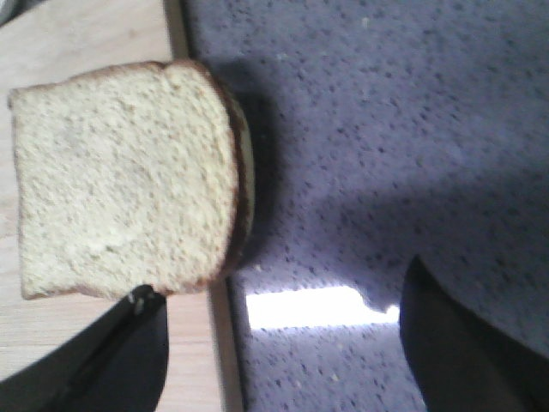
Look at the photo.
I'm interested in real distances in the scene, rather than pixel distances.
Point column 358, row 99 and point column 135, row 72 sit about 10.4 centimeters from each other.
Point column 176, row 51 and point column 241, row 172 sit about 8.3 centimeters from each other.
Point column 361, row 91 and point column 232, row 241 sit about 8.7 centimeters from each other.
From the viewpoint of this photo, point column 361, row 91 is 18.8 centimeters away.
